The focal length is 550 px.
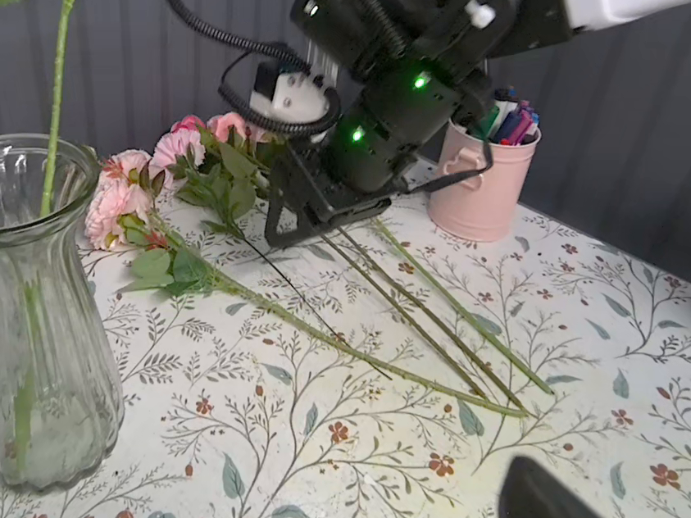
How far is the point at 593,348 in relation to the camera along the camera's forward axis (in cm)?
57.5

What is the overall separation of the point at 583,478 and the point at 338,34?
0.348 meters

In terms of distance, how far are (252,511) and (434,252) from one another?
1.103 ft

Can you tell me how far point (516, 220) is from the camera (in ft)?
2.346

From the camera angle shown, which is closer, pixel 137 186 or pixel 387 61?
pixel 387 61

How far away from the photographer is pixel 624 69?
68.0 cm

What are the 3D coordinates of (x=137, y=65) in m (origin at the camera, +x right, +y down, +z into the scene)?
(-0.256, -0.221, 0.619)

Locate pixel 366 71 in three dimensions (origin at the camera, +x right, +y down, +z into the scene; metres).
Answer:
(0.012, -0.118, 0.368)

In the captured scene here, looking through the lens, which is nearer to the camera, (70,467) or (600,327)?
(70,467)

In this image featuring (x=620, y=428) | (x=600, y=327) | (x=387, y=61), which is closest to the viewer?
(x=387, y=61)

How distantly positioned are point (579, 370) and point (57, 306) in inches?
17.40

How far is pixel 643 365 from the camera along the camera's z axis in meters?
0.571

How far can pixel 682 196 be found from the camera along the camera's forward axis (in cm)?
71.0

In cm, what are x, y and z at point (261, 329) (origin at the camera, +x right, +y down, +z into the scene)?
(-8.2, 5.8, 51.4)

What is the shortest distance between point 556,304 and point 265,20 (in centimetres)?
50.4

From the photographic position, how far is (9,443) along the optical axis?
329mm

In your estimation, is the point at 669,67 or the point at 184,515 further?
the point at 669,67

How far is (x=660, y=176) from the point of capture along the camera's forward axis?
0.714 meters

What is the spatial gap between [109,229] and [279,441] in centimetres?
26.5

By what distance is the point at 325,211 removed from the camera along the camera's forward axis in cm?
39.8

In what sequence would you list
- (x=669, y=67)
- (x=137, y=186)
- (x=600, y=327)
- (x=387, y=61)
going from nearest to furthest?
(x=387, y=61) < (x=137, y=186) < (x=600, y=327) < (x=669, y=67)

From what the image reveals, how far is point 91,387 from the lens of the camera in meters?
0.339

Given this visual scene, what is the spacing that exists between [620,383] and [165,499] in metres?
0.390
